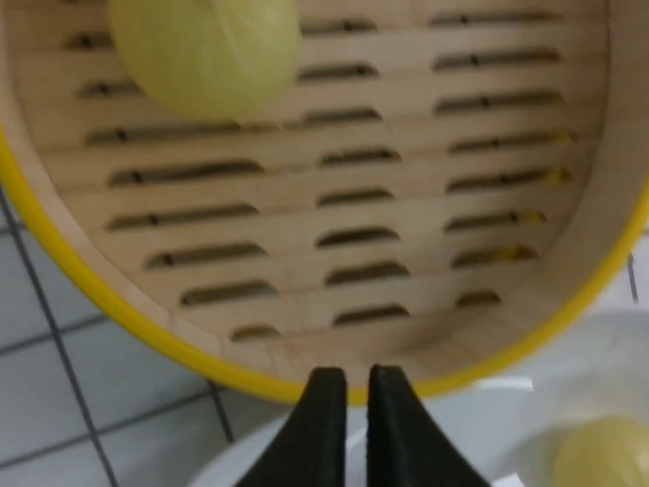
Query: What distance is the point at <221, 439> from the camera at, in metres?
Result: Approx. 0.254 m.
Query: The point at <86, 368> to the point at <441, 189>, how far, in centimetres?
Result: Approx. 15.4 cm.
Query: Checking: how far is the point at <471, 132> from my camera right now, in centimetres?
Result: Approx. 22.5 cm.
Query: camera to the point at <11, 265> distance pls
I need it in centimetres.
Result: Approx. 23.3 cm.
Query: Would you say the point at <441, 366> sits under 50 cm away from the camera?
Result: Yes.
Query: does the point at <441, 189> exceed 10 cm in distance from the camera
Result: Yes.
